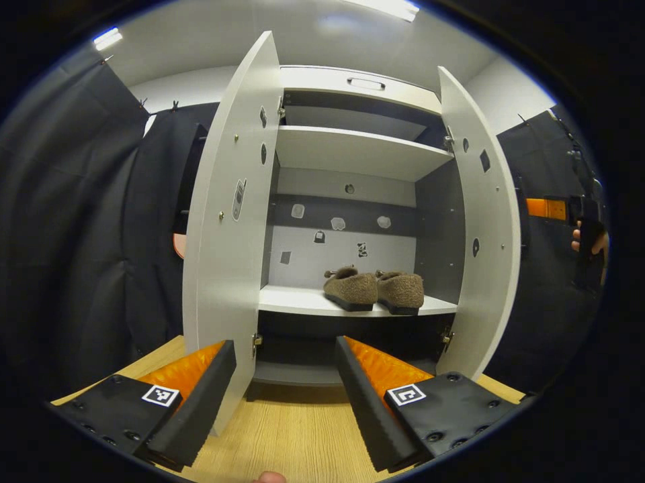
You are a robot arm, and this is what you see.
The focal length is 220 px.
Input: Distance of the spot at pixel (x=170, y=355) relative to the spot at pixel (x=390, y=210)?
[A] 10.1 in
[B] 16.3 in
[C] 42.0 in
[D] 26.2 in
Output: [C]
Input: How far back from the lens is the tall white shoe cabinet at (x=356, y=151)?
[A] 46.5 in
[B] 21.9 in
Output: [B]
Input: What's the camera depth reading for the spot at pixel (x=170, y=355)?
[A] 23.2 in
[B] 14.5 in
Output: [A]
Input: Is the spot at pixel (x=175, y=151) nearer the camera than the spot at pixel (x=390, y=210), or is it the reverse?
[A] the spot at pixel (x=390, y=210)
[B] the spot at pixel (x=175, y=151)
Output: [A]
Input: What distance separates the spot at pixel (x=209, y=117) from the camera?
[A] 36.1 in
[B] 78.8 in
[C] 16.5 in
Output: [A]
